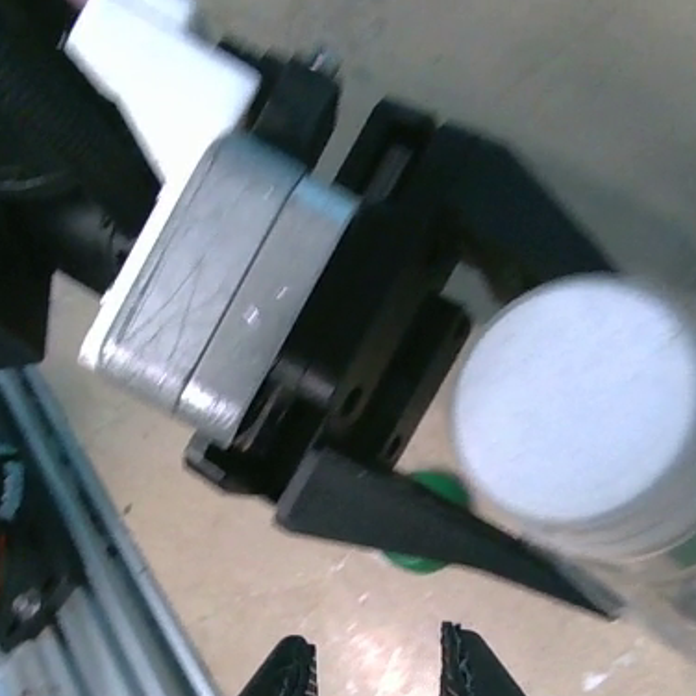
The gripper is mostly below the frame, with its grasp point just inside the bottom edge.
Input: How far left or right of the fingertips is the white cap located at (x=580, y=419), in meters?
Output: right 0.029 m
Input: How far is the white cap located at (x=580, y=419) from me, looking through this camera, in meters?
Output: 0.103 m
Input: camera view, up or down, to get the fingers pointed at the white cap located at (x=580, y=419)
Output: up
